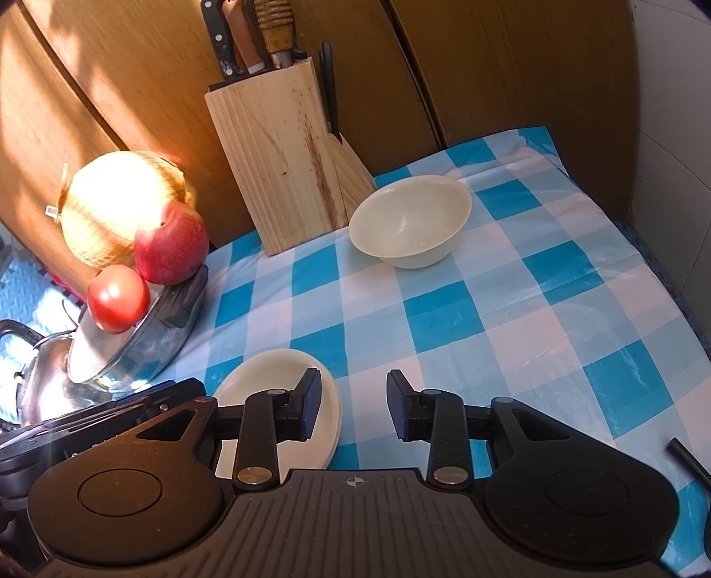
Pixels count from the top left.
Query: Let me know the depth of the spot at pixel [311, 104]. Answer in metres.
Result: 0.282 m or so.
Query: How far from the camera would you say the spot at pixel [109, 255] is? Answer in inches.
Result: That's 11.8 in.
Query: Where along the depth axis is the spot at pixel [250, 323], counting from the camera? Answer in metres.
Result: Looks like 0.352 m.
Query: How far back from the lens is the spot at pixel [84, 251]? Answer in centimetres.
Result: Roughly 28.1 cm.
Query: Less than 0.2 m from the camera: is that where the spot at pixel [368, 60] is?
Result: No
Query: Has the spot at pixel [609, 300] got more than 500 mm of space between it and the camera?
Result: No
